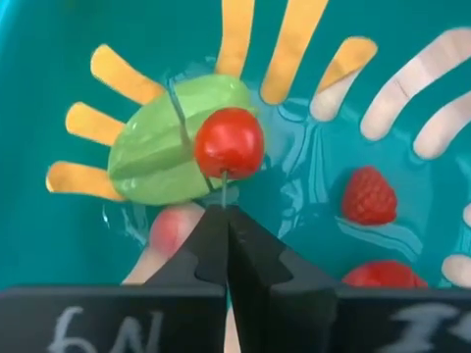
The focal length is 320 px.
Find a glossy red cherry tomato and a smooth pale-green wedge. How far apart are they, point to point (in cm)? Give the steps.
Glossy red cherry tomato: pixel (229, 144), depth ≈ 10.9 cm
Smooth pale-green wedge: pixel (165, 152), depth ≈ 13.9 cm
Gap in the image plane ≈ 2.4 cm
Depth gap = 13.9 - 10.9 = 3.0 cm
Total distance = √(gap in the image plane² + depth gap²) = √(2.4² + 3.0²) = 3.8 cm
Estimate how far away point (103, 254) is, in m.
0.157
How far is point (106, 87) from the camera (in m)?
0.146
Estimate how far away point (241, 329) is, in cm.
7.9
